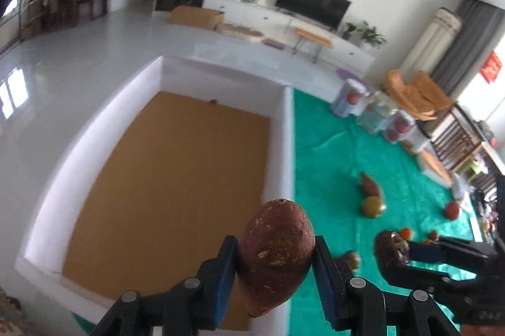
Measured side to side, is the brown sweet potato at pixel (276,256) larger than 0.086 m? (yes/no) no
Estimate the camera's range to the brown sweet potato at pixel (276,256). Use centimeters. 9.7 cm
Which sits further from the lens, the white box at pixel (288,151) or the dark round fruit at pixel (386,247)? the white box
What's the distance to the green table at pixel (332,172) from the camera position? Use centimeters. 46.8 cm
